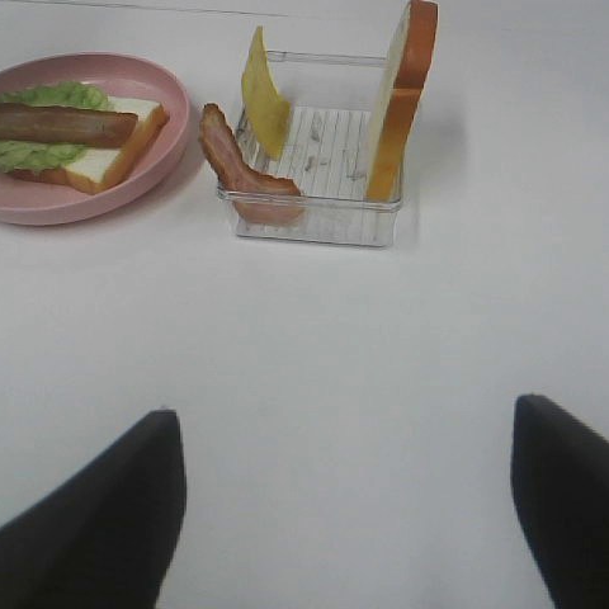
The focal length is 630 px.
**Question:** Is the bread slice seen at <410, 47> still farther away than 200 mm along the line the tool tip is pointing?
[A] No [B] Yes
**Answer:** [B]

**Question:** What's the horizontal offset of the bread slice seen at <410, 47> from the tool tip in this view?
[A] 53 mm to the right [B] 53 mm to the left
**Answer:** [A]

